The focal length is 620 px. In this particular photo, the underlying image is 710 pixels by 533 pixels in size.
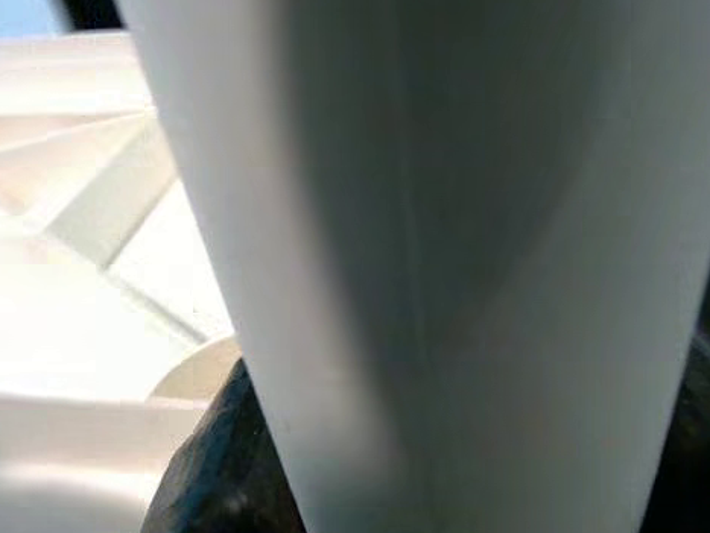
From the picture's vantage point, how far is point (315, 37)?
42 millimetres

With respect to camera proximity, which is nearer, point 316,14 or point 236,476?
point 316,14

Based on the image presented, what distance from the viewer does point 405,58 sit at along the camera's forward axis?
4.2 cm

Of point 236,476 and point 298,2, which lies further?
point 236,476

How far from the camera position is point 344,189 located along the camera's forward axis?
4.7 cm

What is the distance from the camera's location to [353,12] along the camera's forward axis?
0.134 ft

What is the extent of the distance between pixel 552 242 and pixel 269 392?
0.03 meters

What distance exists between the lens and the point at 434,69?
42 millimetres

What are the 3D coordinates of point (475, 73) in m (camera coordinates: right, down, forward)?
(0.008, -0.014, 0.042)

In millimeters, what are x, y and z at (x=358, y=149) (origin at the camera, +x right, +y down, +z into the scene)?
(0, -9, 45)

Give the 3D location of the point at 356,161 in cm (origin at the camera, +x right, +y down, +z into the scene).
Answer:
(0.0, -0.8, 4.6)

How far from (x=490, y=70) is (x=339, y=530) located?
0.145ft

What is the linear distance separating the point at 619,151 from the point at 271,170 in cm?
2.7

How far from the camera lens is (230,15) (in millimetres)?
44

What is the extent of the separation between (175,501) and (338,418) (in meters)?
0.02

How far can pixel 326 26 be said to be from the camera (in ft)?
0.14

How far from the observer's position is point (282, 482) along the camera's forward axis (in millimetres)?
63

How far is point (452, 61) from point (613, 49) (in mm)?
12

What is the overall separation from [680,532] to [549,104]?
45 millimetres

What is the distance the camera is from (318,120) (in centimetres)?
4.5
